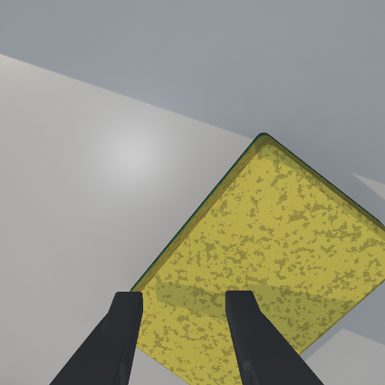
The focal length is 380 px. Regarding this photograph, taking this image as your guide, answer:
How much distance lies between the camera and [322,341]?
165 millimetres

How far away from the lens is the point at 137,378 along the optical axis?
0.596 feet

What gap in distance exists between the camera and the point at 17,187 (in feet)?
0.521

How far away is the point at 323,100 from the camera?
0.136 m

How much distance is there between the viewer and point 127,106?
0.472 feet

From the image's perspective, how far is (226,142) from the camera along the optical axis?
0.144 m

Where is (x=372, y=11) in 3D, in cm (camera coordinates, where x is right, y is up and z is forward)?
(5.8, 5.8, 12.6)

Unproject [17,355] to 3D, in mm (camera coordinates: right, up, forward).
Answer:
(-87, -81, 186)

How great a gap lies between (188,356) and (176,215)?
0.053 m

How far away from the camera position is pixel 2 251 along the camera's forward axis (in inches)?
6.65

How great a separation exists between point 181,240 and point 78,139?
0.191 ft

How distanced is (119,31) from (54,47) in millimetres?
26

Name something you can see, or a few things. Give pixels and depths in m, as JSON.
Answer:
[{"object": "sponge", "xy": [266, 254], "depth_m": 0.125}]

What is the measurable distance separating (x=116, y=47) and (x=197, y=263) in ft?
0.270

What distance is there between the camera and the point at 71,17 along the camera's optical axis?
0.137 m
